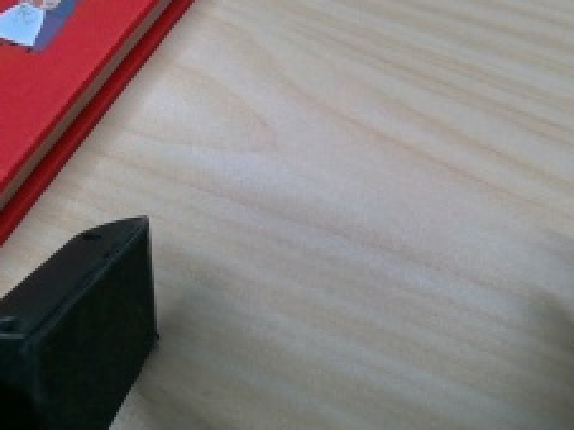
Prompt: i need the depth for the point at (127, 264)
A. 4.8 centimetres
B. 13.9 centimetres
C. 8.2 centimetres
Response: C

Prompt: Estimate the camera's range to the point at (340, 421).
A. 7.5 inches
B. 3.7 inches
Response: B

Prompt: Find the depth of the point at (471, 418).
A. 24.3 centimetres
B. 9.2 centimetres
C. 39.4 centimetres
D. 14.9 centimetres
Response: B

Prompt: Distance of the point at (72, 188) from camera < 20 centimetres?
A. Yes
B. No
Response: A

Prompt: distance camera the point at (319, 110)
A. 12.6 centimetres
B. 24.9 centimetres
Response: A

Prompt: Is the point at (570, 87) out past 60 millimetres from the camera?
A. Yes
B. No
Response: A

